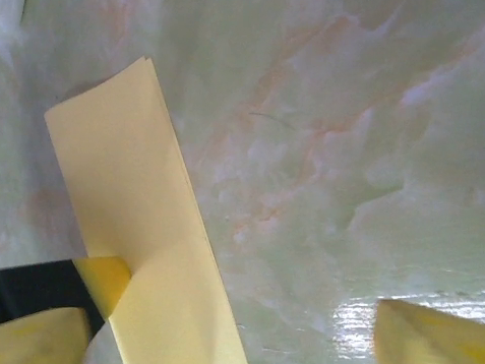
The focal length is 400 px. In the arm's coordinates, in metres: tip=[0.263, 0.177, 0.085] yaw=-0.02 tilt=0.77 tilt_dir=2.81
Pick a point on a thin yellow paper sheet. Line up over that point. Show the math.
Thin yellow paper sheet: at (113, 137)
Spot straight below the gripper: (361, 233)
Gap right in the picture: about -0.152 m
Gap up in the picture: about 0.024 m
Picture right, in the arm's axes = (cos(yaw), sin(yaw)) = (cos(-0.02), sin(-0.02)) = (1.000, -0.020)
Picture up, in the arm's axes = (-sin(yaw), cos(yaw)) = (0.020, 1.000)
Move = gap right * picture right + gap up * picture up = -0.152 * (1.000, -0.020) + 0.024 * (0.020, 1.000) = (-0.152, 0.027) m
Goal = tip + move = (0.263, 0.177) + (-0.152, 0.027) = (0.111, 0.204) m
Length of the move = sqrt((-0.152)^2 + 0.027^2) = 0.154 m
Lined up already (within 0.02 m)? 0.154 >= 0.02, so no
